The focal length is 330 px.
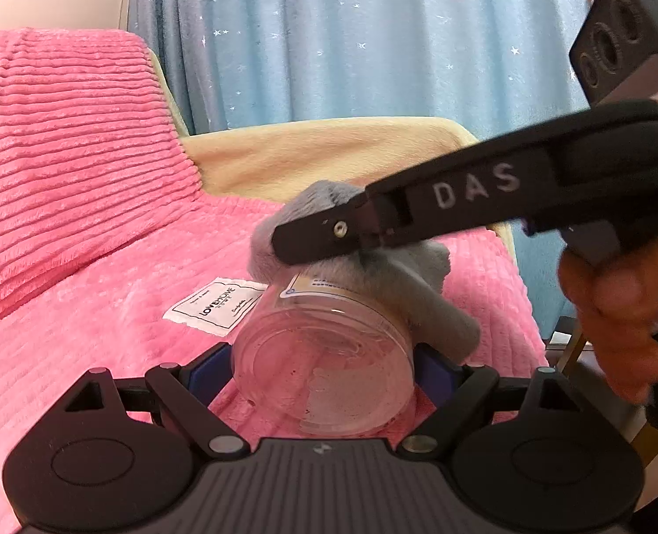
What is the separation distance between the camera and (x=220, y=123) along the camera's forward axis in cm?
64.4

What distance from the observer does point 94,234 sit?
0.39 metres

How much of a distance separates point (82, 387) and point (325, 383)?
0.09 m

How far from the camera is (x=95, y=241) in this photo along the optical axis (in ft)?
1.28

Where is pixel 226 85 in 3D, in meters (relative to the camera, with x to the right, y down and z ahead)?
(-0.225, -0.404, 0.624)

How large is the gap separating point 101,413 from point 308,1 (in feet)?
2.35

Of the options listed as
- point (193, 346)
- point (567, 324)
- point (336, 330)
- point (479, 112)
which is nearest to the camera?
point (336, 330)

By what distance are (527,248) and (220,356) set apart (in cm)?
66.3

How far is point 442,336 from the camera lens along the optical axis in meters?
0.13

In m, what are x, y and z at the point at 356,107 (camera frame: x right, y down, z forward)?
(0.051, -0.301, 0.567)

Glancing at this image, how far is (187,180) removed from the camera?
22.46 inches

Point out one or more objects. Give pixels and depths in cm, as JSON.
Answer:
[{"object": "beige armrest", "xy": [324, 156], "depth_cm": 51.1}, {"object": "white sewn label", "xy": [216, 304], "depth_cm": 26.2}]

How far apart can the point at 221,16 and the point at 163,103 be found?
247 millimetres

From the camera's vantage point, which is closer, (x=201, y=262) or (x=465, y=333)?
(x=465, y=333)

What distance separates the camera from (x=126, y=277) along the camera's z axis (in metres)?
0.31

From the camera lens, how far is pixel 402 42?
496 mm

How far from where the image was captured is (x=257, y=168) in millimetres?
555
